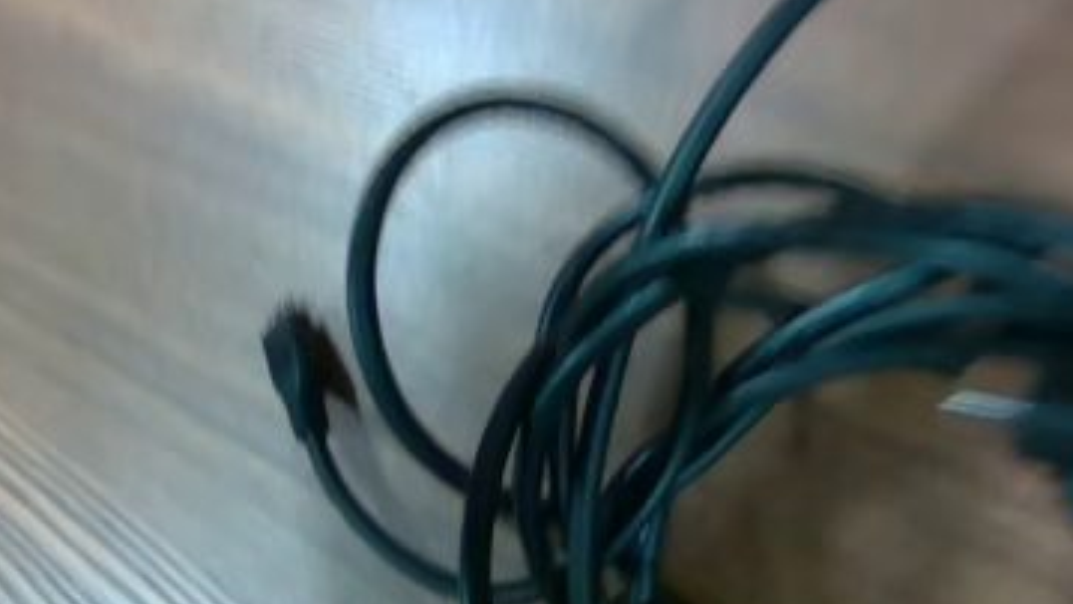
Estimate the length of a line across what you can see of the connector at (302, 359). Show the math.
Actual span ≈ 3.4 cm
Edge pixels: (281, 308), (328, 418)
Apparent span = √((328 - 281)² + (418 - 308)²) = 120 px
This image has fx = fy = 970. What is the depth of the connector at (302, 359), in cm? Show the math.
Depth = focal length × actual span / apparent span = 970 × 3.4 / 120 = 27.5 cm
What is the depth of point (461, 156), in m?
0.252
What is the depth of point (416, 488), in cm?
24.9
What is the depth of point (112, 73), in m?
0.315
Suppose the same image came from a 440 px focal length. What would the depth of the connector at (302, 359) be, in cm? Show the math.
Depth = focal length × actual span / apparent span = 440 × 3.4 / 120 = 12.5 cm
